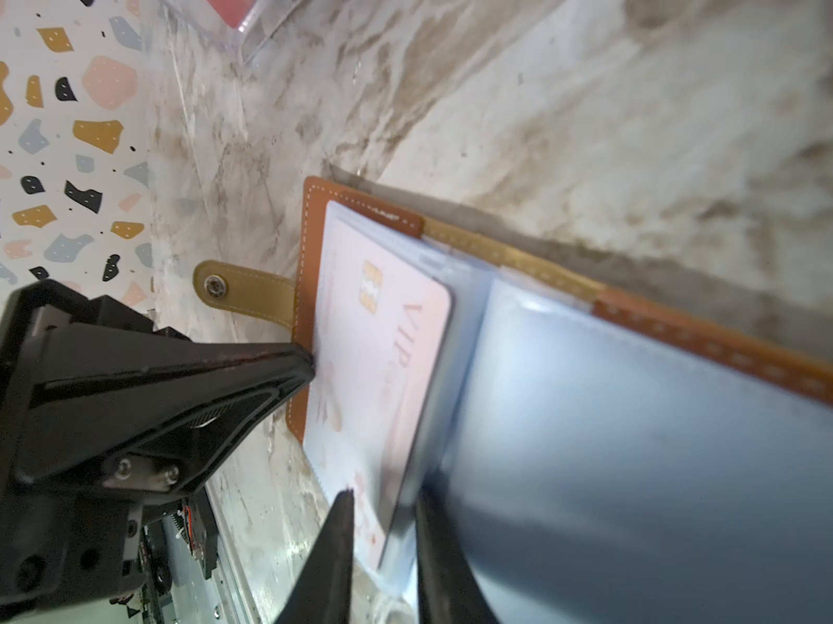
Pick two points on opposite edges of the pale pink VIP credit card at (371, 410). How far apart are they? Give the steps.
Physical span ≈ 8.5 cm
Edges: (357, 551), (389, 251)
Apparent span = √((389 − 357)² + (551 − 251)²) = 302 px
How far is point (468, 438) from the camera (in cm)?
7.5
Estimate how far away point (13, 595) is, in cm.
8.7
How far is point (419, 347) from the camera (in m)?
0.078
